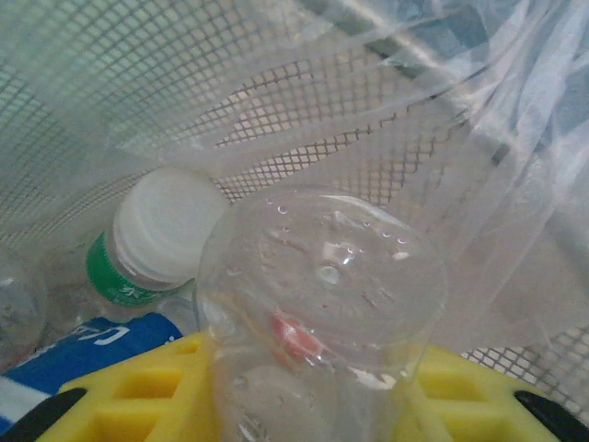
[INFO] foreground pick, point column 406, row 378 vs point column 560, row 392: point column 406, row 378
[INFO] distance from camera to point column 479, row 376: 6.9 cm
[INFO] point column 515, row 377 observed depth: 18.1 cm
